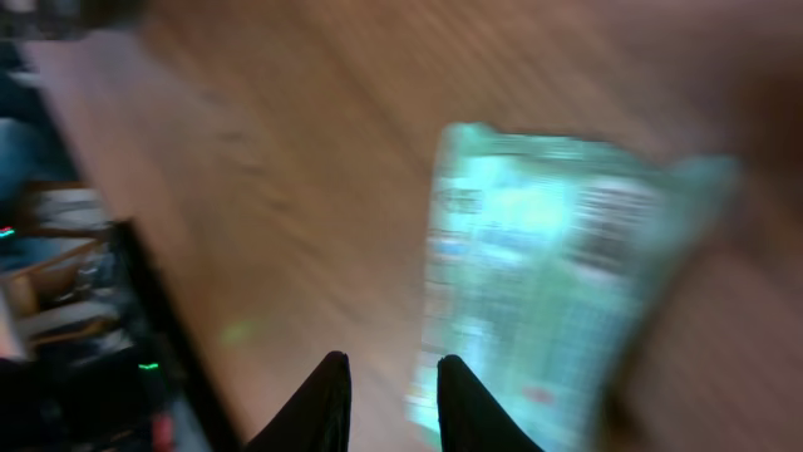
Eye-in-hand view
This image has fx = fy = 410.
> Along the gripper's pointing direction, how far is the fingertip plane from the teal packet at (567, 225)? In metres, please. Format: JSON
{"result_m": 0.060}
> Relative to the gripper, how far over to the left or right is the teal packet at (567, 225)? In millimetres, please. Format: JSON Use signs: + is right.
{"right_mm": 60}
